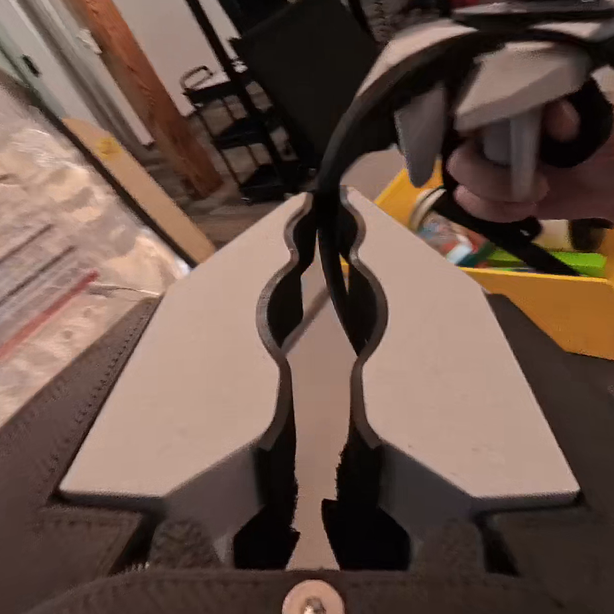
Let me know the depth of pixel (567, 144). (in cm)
19.7 cm

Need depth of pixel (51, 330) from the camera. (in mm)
482 mm

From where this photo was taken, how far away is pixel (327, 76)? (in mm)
1175 mm

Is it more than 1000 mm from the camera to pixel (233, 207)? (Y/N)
Y

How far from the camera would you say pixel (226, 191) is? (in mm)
3298 mm

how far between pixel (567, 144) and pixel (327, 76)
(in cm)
108.8 cm

